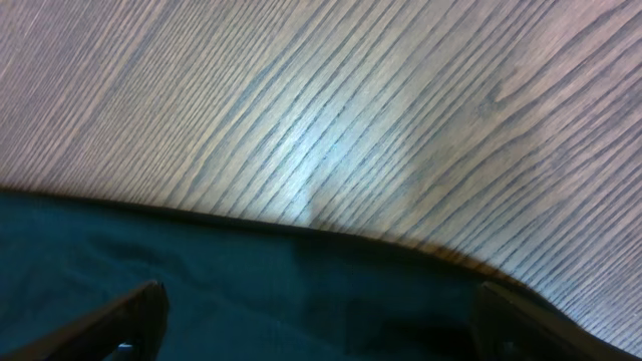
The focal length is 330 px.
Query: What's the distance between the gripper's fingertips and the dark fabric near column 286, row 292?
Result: About 13.4 centimeters.
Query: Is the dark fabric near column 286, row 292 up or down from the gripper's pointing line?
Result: Down.
